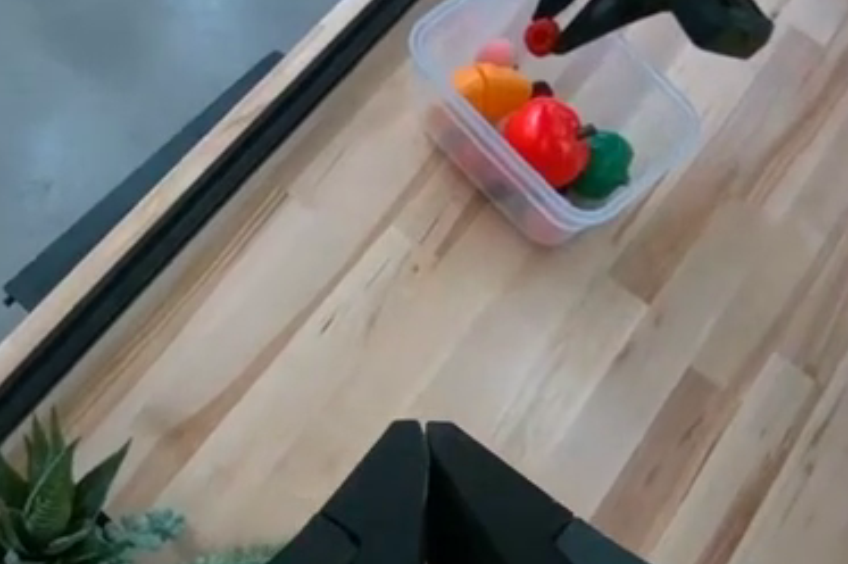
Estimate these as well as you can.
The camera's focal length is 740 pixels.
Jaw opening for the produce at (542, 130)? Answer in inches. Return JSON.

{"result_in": 2.2}

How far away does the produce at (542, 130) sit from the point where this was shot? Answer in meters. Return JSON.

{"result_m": 0.468}

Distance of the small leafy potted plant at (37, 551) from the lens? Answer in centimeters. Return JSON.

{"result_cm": 35.3}

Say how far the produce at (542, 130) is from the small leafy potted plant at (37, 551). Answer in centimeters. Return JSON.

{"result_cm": 37.5}

